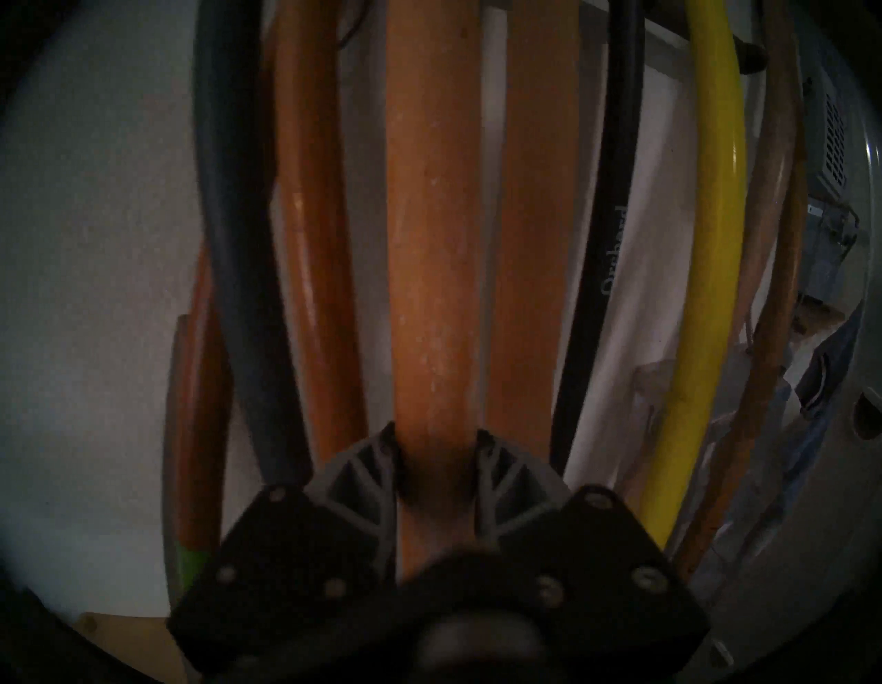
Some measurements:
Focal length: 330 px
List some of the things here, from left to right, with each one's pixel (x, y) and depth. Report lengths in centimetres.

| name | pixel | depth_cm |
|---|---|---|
| black pole | [237, 228] | 13.2 |
| black pole | [623, 104] | 22.0 |
| yellow pole | [711, 289] | 14.1 |

